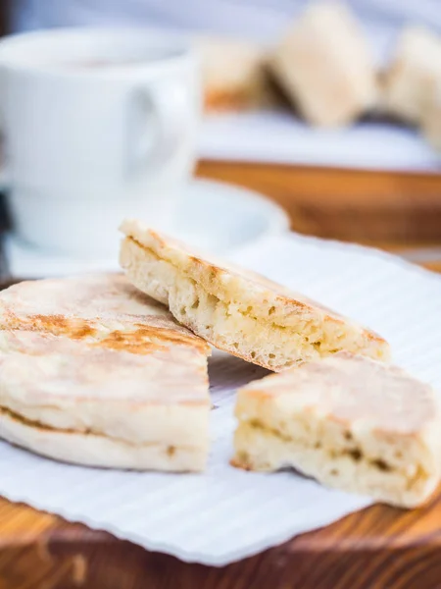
The width across the coffee cup handle at (x=156, y=127) works out to 26 mm.
The blurred bread in background at (x=233, y=75) is roughly 63 mm across.
Ranking the white saucer at (x=195, y=225) and the bread slice at (x=238, y=304) by depth, the farther comes out as the white saucer.
